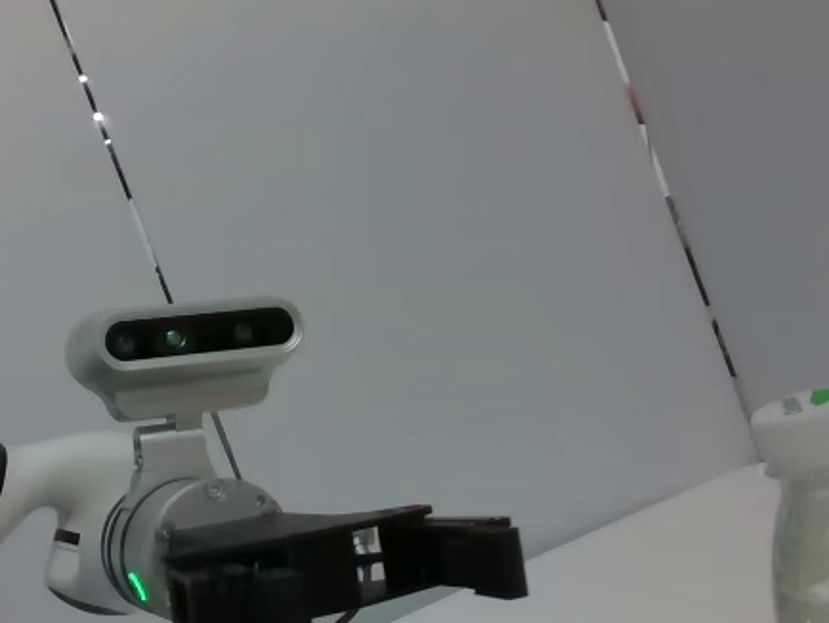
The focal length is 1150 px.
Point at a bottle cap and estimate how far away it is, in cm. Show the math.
Position in the image: (810, 429)
Opposite edges: (798, 395), (822, 467)
Apparent size = sqrt((822 - 798)^2 + (467 - 395)^2) = 76 px
True size: about 2.4 cm
Depth = focal length * true size / apparent size = 1150 * 2.4 / 76 = 36.3 cm
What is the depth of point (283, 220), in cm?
87.3
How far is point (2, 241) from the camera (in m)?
0.833
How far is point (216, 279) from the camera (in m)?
0.866
